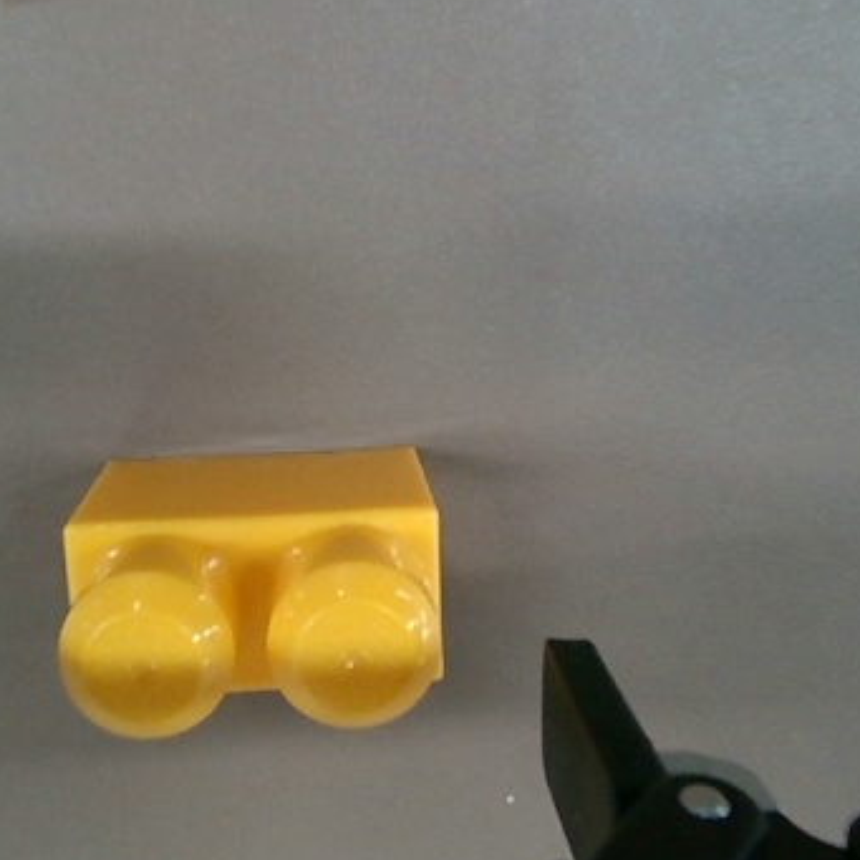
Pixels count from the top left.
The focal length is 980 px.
To center the gripper's aim on the small orange-yellow two-stud plastic brick at (255, 591), which vertical direction in the camera picture? Answer: Up
How far is the small orange-yellow two-stud plastic brick at (255, 591) from where the picture was taken (m)? Round it. Answer: 0.16 meters
